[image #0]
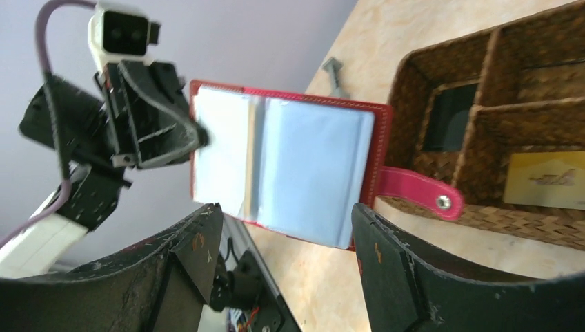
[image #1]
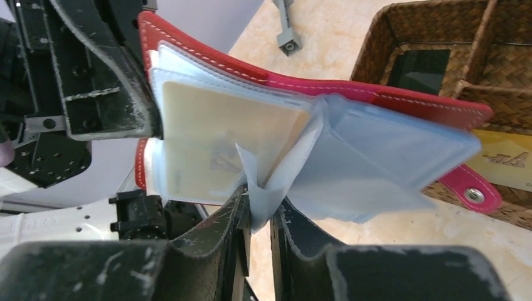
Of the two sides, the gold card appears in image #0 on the right.
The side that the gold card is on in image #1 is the right.
